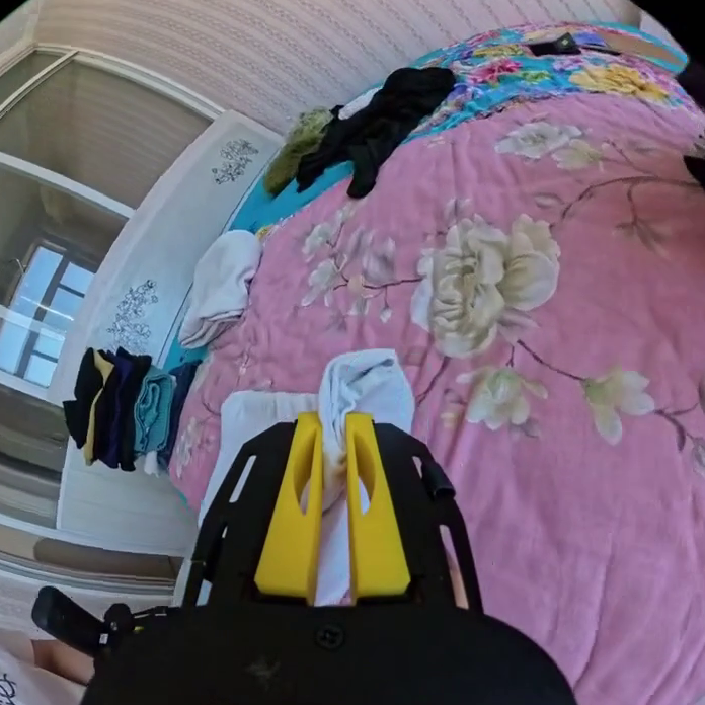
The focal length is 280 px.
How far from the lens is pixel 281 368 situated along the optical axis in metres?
0.477

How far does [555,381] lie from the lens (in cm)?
19.6

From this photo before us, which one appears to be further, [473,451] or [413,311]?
[413,311]

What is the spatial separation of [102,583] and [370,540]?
1.992 m

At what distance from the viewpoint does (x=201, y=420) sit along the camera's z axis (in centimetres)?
60.7

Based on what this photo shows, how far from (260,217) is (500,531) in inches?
52.48

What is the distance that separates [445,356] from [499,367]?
63mm

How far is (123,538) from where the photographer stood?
100.7 cm

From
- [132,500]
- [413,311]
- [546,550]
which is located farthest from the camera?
[132,500]

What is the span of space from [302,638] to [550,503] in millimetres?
202

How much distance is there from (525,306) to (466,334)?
6.5 centimetres

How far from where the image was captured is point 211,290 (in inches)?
29.01

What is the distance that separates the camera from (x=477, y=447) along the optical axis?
21.4cm

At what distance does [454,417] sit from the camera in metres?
0.242

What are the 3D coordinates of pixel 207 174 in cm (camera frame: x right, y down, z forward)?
(-77.2, -104.0, 134.1)

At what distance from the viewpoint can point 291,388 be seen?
17.10 inches

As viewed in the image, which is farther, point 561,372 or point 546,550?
point 561,372

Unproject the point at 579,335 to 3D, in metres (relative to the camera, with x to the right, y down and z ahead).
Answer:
(0.190, -0.024, 0.199)

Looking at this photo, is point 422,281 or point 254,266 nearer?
point 422,281

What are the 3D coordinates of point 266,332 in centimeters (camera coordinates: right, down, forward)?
(-17.0, -4.3, 55.8)

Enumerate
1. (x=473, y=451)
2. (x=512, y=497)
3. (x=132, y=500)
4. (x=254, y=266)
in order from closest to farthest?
(x=512, y=497) < (x=473, y=451) < (x=254, y=266) < (x=132, y=500)

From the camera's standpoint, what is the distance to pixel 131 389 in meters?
0.663

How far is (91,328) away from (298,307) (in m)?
1.139
